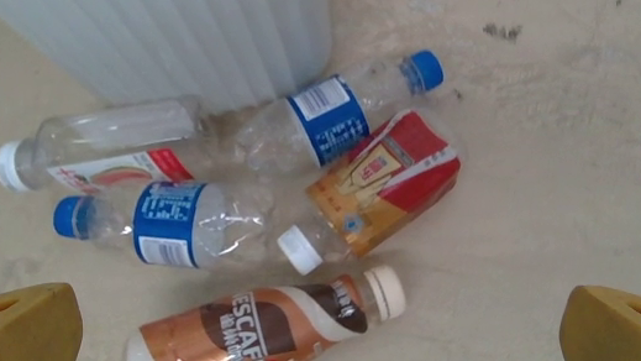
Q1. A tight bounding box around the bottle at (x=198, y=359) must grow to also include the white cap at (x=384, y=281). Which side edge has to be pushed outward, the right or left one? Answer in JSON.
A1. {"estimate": "right"}

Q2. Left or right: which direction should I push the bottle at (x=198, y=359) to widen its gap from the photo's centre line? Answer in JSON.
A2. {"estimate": "left"}

